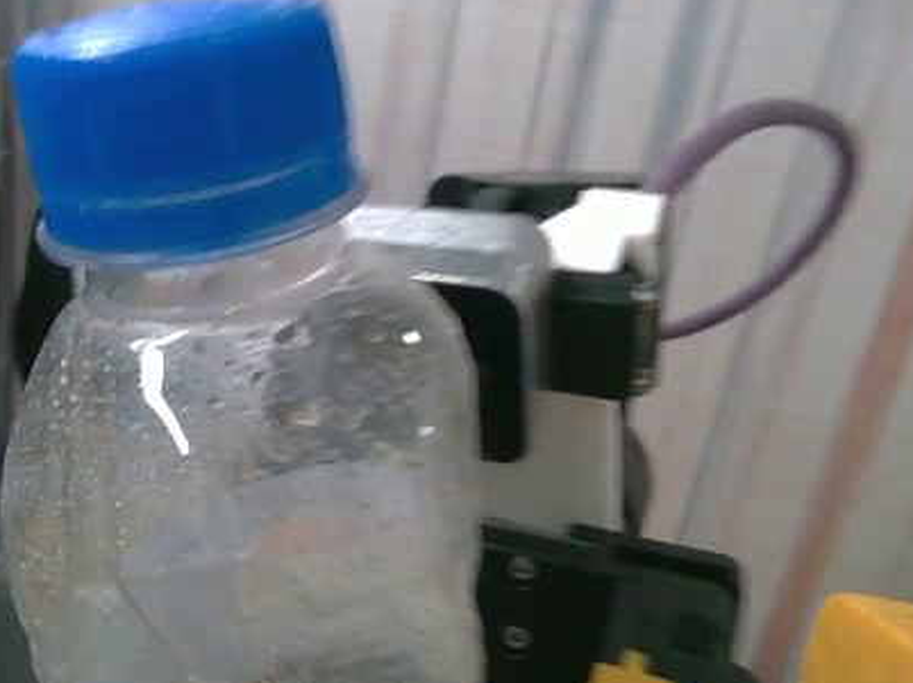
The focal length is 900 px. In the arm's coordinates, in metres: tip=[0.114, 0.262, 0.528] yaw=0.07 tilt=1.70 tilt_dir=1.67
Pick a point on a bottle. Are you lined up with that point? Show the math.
Bottle: at (244, 464)
Spot straight below the gripper: (353, 634)
Gap right in the picture ≈ -0.014 m
Gap up in the picture ≈ -0.008 m, ignoring height (the point only appears above the landing spot because of the viewpoint)
Picture right, in the arm's axes = (cos(yaw), sin(yaw)) = (cos(0.07), sin(0.07)) = (0.998, 0.070)
Picture up, in the arm's axes = (-sin(yaw), cos(yaw)) = (-0.070, 0.998)
Move = gap right × picture right + gap up × picture up = -0.014 × (0.998, 0.070) + (-0.008) × (-0.070, 0.998) = (-0.013, -0.009) m
Target = tip + move = (0.114, 0.262) + (-0.013, -0.009) = (0.101, 0.253) m
Length of the move = √((-0.013)² + (-0.009)²) = 0.016 m
Lined up (within 0.02 m)? 0.016 < 0.02, so yes
